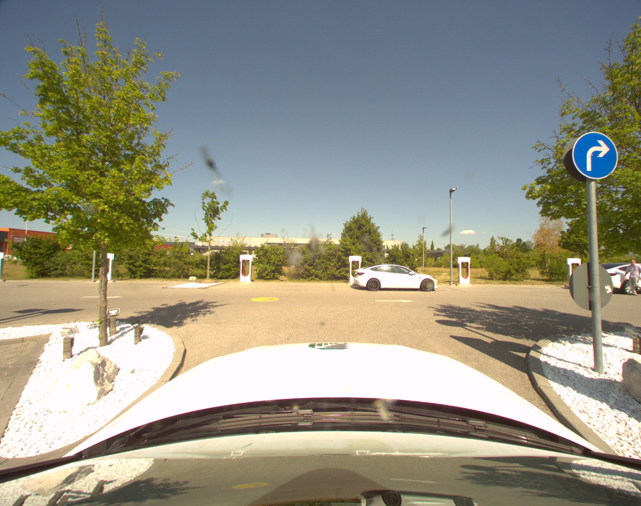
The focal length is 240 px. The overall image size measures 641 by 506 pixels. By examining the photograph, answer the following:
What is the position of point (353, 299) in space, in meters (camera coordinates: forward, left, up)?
(9.32, -1.10, -1.83)

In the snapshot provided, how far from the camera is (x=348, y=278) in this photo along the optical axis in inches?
705

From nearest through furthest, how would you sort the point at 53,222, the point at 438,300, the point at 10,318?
the point at 53,222
the point at 10,318
the point at 438,300

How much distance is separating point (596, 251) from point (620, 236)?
0.58 meters

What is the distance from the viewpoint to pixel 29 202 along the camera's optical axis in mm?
3118

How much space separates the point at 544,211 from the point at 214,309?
7810mm

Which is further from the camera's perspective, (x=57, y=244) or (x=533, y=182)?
(x=57, y=244)

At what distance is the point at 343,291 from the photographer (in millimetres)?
12080

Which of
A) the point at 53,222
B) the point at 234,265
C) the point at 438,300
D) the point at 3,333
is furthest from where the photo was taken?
the point at 234,265

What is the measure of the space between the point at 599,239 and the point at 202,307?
8744 mm

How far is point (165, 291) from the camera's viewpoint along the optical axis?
11235mm

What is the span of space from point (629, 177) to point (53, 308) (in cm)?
1238

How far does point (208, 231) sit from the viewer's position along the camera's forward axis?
52.7 ft

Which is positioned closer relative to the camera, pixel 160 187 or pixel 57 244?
pixel 160 187

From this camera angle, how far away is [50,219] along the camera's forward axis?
11.2 ft

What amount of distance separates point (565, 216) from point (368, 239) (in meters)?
16.0

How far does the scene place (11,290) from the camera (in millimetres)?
11212

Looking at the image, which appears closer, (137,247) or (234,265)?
(137,247)

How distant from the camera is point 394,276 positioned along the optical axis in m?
12.8

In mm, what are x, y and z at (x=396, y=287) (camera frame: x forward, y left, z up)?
(12923, -3875, -1921)

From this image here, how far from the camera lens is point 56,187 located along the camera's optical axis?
352cm

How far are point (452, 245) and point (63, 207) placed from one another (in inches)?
665

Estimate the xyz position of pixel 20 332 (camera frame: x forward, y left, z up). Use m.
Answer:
(4.48, 5.69, -1.50)
